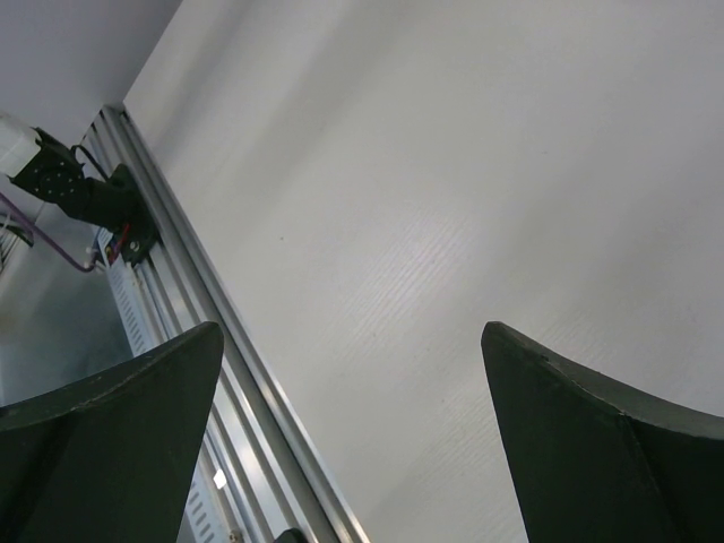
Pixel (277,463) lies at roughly 38.5 centimeters from the camera.
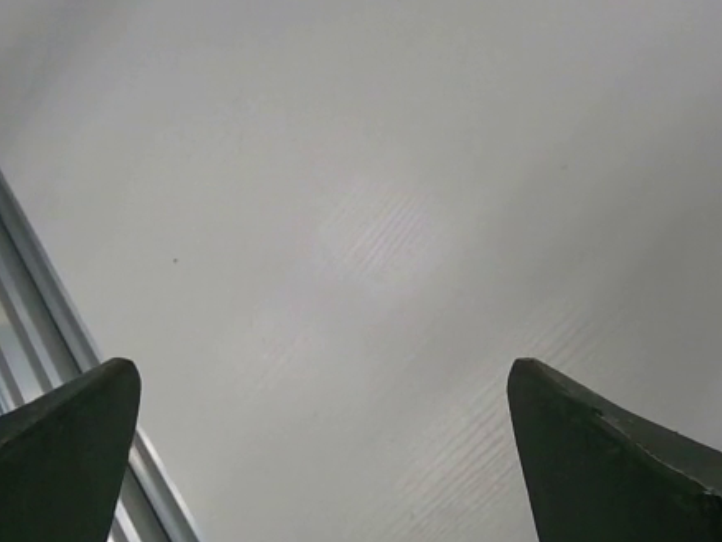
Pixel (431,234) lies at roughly 35.3 centimeters from the camera.
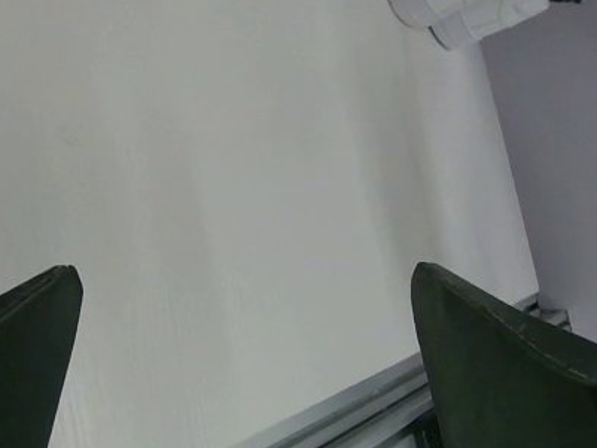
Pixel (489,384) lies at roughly 10.6 centimeters from the camera.
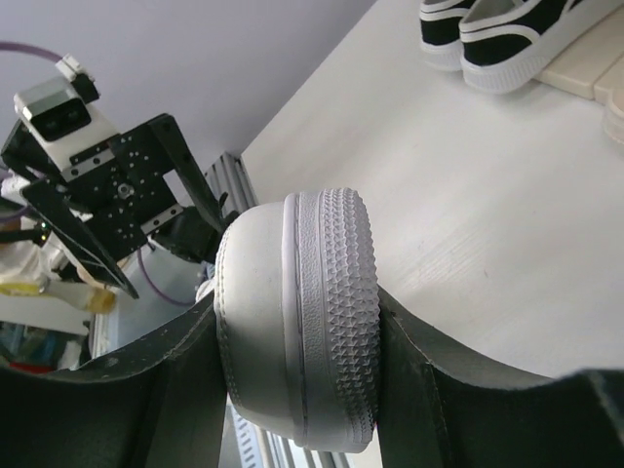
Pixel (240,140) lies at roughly 89.5 centimeters from the camera.
